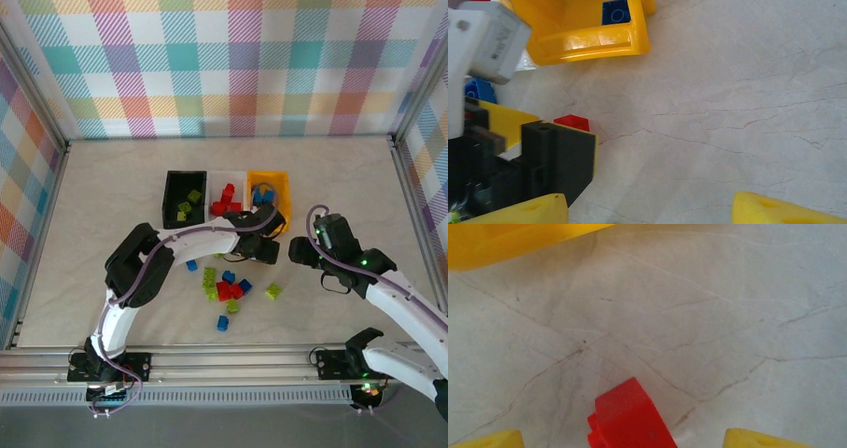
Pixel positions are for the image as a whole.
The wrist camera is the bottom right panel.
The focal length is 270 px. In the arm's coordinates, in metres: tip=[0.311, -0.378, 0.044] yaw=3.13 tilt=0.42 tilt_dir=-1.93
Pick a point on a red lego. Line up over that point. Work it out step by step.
Red lego: pixel (639, 440)
Going straight down, the gripper lands at: (623, 443)
Gap right in the picture ≈ 0.004 m
Gap up in the picture ≈ 0.005 m
Picture right, in the arm's axes = (cos(yaw), sin(yaw)) = (cos(3.13), sin(3.13)) = (-1.000, 0.012)
Picture up, in the arm's axes = (-sin(yaw), cos(yaw)) = (-0.012, -1.000)
Move = gap right × picture right + gap up × picture up = 0.004 × (-1.000, 0.012) + 0.005 × (-0.012, -1.000) = (-0.004, -0.005) m
Target = tip + move = (0.311, -0.378) + (-0.004, -0.005) = (0.307, -0.383) m
Distance to move = √((-0.004)² + (-0.005)²) = 0.006 m
Lined up before the move (within 0.02 m)? 0.006 < 0.02, so yes
